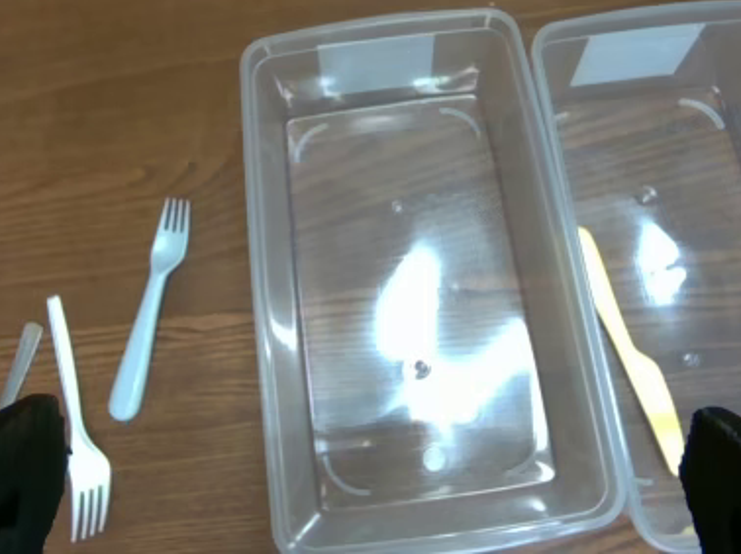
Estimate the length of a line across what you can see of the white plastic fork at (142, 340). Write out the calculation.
Real span ≈ 16.3 cm
Edges: (120, 420), (183, 200)
Span in the image = √((183 − 120)² + (420 − 200)²) = 229 px
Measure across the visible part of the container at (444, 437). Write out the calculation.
Real span ≈ 18.7 cm
Edges: (253, 297), (575, 271)
Span in the image = √((575 − 253)² + (297 − 271)²) = 323 px
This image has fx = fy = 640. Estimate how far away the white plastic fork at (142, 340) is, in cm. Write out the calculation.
Distance from the camera = focal length × real span / span in the image = 640 × 16.3 / 229 = 45.6 cm
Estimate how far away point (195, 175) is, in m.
0.50
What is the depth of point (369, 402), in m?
0.44
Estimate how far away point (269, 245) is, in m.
0.40
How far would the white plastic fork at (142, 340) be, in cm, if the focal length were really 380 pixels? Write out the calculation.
Distance from the camera = focal length × real span / span in the image = 380 × 16.3 / 229 = 27.0 cm
